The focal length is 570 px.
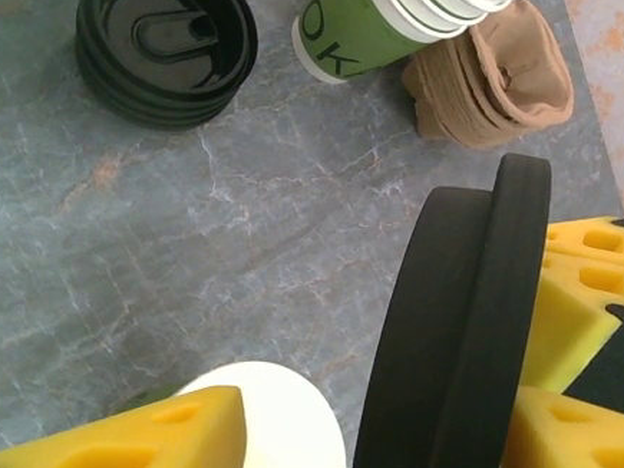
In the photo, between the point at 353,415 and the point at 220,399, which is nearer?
the point at 220,399

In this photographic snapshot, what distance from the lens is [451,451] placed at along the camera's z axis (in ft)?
0.249

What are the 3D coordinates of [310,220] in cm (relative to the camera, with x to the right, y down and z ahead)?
(0.0, -0.9, 38.3)

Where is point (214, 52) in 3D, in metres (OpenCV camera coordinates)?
(-0.054, -0.101, 0.314)

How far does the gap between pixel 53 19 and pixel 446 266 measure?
306mm

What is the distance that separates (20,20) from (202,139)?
113mm

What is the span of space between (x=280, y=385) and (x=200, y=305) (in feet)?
0.378

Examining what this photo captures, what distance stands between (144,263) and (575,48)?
57.0cm

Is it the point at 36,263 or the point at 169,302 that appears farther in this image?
the point at 169,302

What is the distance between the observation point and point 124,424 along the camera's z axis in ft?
0.260

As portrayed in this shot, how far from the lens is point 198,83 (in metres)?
0.305

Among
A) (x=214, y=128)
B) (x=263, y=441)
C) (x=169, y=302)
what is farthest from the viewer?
(x=214, y=128)

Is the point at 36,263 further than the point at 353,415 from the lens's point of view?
No

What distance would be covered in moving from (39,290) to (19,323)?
0.057ft

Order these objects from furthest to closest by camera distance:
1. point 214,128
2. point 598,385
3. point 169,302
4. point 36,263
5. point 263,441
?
point 214,128 → point 169,302 → point 36,263 → point 263,441 → point 598,385

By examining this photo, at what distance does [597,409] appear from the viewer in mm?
78

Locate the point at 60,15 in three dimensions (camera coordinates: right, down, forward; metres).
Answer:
(-0.139, -0.122, 0.319)

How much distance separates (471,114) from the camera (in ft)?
1.268

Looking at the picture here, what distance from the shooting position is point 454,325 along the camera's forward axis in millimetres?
83

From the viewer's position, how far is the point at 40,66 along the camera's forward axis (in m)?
0.308

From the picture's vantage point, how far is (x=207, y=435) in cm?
7.8

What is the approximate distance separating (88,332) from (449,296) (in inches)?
9.99

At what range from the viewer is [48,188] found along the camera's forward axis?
0.984 feet
